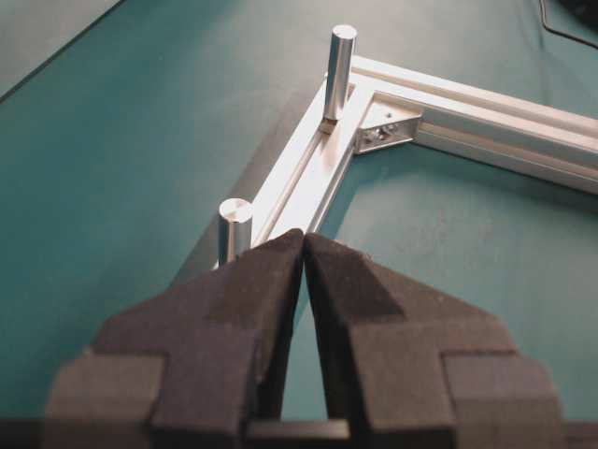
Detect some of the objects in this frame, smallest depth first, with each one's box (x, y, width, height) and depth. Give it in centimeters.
- silver metal cylinder: [219, 198, 34, 68], 20.5 cm
- silver metal cylinder: [323, 24, 34, 97], 29.4 cm
- aluminum profile frame: [251, 56, 347, 190], 35.5 cm

